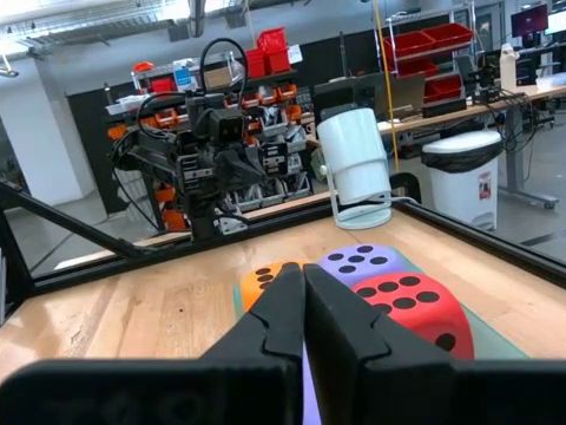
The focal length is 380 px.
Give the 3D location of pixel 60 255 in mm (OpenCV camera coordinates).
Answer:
(-1950, 378, 3252)

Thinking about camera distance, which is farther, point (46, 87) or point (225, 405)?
point (46, 87)

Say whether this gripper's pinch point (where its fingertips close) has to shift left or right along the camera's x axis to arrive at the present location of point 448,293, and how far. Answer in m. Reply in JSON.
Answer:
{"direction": "right", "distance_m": 0.121}

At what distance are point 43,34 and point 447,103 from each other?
13.993 ft

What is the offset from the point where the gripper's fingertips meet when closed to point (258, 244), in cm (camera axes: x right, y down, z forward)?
(-5.0, 4.0, 59.2)

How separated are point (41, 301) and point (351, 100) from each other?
2.086 meters

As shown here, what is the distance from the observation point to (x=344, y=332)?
0.222ft

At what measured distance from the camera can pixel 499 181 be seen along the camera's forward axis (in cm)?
279.7

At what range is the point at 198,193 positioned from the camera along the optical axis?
2.151 ft

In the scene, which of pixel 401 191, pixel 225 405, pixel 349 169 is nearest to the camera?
pixel 225 405

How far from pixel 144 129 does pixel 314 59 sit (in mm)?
4082

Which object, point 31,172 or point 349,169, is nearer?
point 349,169

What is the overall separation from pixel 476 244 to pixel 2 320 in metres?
0.737

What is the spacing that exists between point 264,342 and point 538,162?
3.938 meters

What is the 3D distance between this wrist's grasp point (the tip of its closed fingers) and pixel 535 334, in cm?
33.6

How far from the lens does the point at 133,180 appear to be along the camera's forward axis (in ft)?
9.297

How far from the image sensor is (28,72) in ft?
15.094

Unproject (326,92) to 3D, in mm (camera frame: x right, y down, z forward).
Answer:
(252, -707, 2296)

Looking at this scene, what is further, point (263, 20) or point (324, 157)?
point (263, 20)

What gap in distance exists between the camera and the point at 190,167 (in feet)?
2.038

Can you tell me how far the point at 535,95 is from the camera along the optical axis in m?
2.286

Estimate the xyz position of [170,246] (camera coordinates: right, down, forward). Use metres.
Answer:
(-0.218, 0.065, 0.732)

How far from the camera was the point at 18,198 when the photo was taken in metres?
0.646

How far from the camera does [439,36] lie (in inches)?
154.04

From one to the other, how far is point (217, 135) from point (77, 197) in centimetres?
521.6

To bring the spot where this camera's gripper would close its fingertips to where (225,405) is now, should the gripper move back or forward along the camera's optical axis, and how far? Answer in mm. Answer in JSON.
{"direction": "back", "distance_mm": 73}

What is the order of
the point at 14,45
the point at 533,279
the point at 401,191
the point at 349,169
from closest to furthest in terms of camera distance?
the point at 533,279, the point at 349,169, the point at 401,191, the point at 14,45
